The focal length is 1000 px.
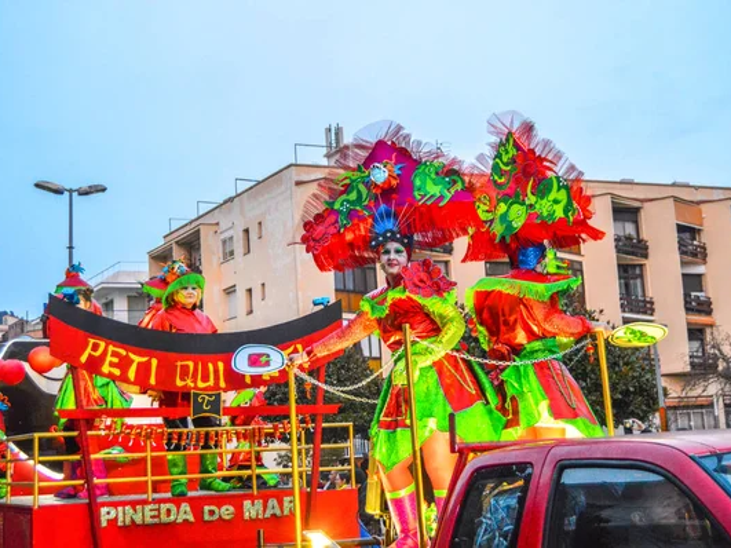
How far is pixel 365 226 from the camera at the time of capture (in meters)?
7.66

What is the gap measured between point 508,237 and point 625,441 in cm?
403

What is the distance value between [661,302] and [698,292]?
297 centimetres

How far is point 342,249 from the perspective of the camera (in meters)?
7.91

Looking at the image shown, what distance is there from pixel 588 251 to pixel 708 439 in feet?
119

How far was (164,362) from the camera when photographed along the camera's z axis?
24.8 feet

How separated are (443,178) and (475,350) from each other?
1789 centimetres

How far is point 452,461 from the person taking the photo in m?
6.69

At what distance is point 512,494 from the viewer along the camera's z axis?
11.9 feet

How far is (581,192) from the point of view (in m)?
7.37

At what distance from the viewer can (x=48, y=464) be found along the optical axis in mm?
12979

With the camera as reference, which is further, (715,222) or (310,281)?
(715,222)

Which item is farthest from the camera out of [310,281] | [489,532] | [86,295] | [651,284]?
[651,284]

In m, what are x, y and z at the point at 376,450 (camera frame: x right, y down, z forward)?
(0.08, 1.21, 6.89)

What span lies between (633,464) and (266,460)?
27.3 m

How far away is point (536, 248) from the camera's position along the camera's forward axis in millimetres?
7223

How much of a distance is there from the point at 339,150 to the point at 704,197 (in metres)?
39.4

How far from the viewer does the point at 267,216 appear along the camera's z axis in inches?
1359

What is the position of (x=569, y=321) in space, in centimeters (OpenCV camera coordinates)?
(138, 32, 680)

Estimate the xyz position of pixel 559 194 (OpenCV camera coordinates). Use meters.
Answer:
(1.38, -0.56, 7.14)

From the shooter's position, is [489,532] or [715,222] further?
[715,222]

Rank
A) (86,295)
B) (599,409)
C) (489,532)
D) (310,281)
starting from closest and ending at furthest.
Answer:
1. (489,532)
2. (86,295)
3. (599,409)
4. (310,281)

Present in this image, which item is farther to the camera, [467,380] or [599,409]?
[599,409]
